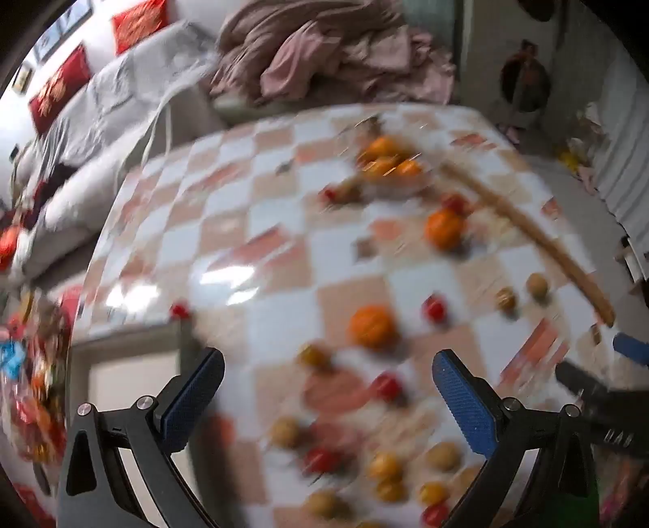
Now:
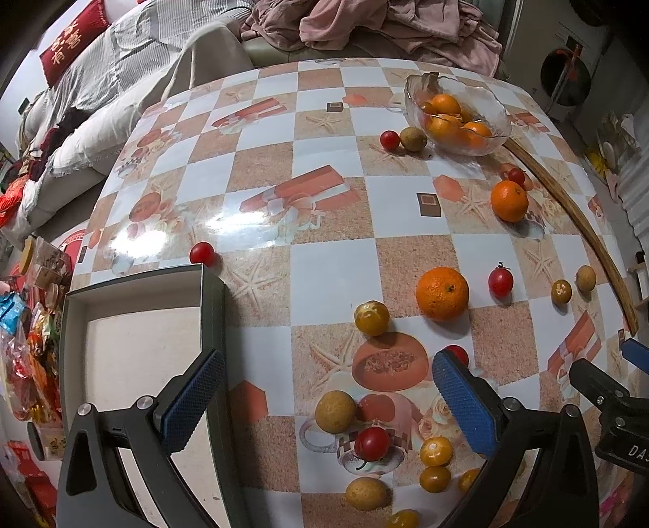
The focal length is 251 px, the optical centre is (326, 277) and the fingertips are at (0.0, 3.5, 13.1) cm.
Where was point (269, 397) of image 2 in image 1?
[236, 426]
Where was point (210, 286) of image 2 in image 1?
[187, 336]
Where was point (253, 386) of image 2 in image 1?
[222, 418]
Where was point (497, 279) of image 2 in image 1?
[430, 306]
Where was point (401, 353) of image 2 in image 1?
[343, 382]
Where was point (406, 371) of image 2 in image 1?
[349, 397]
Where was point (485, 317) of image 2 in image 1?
[422, 342]
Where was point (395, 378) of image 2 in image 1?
[339, 404]
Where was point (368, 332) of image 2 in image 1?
[309, 367]
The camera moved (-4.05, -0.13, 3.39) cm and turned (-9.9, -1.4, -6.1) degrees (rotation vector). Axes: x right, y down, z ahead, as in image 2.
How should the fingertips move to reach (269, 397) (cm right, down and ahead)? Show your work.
Same point in image 1: (236, 426)
Lens distortion: too large to triangulate
Depth: about 15.5 cm
Right of the camera: about -3.9 cm
Down from the camera: about 8.3 cm
From the fingertips = (right, down, depth) - fingertips = (-3.9, 8.3, 15.5) - (0.0, 3.5, 13.1) = (-3.9, 4.8, 2.4) cm
Would the fingertips close on that exact spot? no
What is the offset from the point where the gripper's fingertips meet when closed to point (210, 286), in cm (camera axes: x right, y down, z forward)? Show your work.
Same point in image 1: (187, 336)
Lens distortion: too large to triangulate
Depth: about 15.7 cm
Right of the camera: about -7.9 cm
Down from the camera: about 0.6 cm
From the fingertips = (right, down, depth) - fingertips = (-7.9, 0.6, 15.7) - (0.0, 3.5, 13.1) = (-7.9, -2.9, 2.6) cm
Would the fingertips close on that exact spot? no
